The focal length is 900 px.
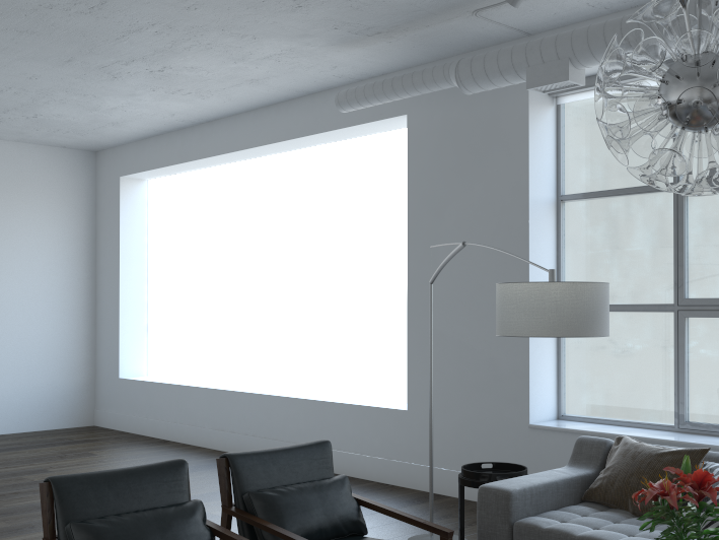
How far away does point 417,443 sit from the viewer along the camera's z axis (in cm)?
679

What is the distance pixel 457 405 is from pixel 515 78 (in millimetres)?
2409

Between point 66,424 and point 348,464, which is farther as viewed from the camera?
point 66,424

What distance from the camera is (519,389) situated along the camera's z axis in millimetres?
6087

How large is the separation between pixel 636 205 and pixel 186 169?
948 centimetres

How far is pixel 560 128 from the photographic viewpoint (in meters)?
6.30

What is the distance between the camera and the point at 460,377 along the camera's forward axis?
6.48 meters

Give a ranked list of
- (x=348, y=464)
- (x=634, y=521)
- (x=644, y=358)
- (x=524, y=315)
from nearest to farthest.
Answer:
(x=524, y=315), (x=634, y=521), (x=348, y=464), (x=644, y=358)

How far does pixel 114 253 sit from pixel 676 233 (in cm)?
680

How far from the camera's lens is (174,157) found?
31.1ft

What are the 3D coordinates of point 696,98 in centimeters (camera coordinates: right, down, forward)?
(83, -42, 219)

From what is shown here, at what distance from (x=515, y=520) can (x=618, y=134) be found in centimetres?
231

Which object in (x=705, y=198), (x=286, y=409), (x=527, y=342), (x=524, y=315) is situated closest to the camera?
(x=524, y=315)

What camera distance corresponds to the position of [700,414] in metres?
16.2

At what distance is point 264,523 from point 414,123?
3804 mm

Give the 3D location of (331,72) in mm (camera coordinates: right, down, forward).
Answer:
(-219, -1546, 7124)

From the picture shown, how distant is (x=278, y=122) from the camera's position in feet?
26.9

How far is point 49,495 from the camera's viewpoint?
3.63 m

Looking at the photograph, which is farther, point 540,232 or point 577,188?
point 577,188

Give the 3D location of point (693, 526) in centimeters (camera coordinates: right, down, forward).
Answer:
(88, 68, 233)

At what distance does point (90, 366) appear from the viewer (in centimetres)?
1066

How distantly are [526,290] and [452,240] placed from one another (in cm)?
333

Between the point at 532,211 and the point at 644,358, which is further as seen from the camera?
the point at 644,358
